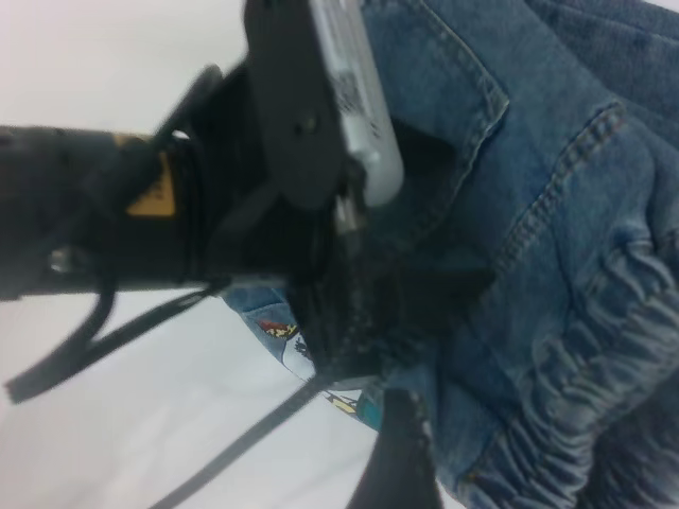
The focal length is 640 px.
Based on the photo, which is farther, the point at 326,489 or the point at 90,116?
the point at 90,116

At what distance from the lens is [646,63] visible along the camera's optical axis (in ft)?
1.043

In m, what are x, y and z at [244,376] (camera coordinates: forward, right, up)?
(0.409, -0.056, -0.074)

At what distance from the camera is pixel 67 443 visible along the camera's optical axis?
18.72 inches

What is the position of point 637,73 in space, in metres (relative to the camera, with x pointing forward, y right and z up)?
(0.320, 0.149, 0.092)

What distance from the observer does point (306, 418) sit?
0.388 meters

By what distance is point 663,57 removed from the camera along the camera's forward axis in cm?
31.4

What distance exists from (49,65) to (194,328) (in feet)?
0.959

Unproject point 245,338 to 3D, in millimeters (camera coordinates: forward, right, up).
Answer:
(415, -57, -51)

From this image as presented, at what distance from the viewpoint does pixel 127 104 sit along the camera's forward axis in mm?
506

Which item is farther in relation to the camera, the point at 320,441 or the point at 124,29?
the point at 124,29

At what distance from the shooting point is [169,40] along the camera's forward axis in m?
0.496

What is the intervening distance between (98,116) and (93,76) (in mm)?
37

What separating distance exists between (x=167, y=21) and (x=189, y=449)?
320 mm

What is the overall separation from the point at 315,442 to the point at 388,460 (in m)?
0.293

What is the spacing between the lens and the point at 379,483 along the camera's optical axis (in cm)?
9.3

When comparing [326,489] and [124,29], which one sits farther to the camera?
[124,29]

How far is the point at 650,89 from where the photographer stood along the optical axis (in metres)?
0.315

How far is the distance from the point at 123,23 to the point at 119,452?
0.333 metres

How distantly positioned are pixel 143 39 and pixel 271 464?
13.33 inches

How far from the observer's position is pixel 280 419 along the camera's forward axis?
1.277ft
